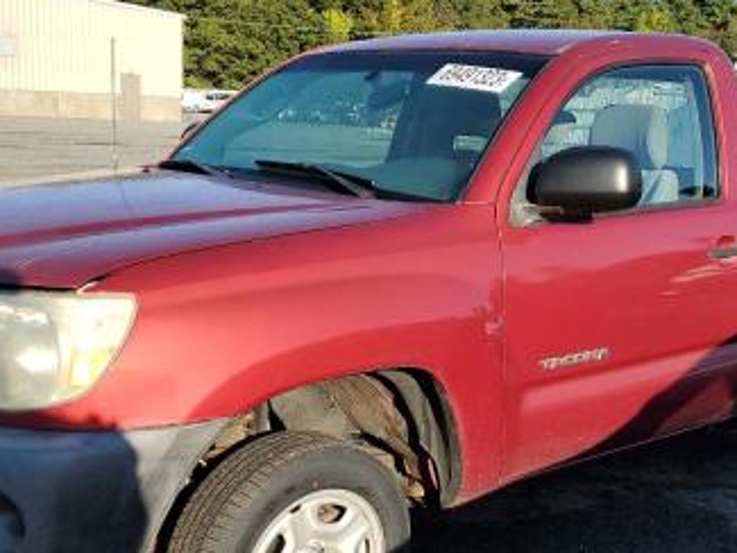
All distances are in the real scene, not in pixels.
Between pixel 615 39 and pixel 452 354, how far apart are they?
1.48m

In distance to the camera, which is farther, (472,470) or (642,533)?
(642,533)

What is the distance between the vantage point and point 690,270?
410 cm

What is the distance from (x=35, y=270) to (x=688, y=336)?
7.73 ft

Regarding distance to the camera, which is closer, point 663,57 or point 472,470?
point 472,470

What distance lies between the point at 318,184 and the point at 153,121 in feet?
166

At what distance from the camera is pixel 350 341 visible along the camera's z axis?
3.13 meters

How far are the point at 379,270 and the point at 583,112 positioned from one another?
46.4 inches

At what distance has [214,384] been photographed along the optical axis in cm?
290

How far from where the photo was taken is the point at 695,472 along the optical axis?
5370mm

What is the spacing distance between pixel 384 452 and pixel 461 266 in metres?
0.65

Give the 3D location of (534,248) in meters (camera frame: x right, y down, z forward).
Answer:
(0.51, -0.09, 3.59)

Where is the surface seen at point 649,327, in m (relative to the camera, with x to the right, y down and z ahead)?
(0.97, 0.18, 3.99)

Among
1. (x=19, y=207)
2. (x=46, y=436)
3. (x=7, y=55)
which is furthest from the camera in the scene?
(x=7, y=55)

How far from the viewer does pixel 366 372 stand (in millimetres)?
3274

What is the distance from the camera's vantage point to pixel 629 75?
419 centimetres

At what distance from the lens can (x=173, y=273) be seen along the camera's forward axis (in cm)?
290

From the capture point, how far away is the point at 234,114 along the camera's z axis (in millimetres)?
4761

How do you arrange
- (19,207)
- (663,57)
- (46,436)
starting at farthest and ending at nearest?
(663,57) > (19,207) > (46,436)

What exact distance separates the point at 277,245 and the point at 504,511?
210cm

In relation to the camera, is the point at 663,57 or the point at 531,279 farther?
the point at 663,57

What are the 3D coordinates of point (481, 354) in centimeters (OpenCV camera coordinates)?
(34, 23, 345)

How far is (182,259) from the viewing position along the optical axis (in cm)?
294
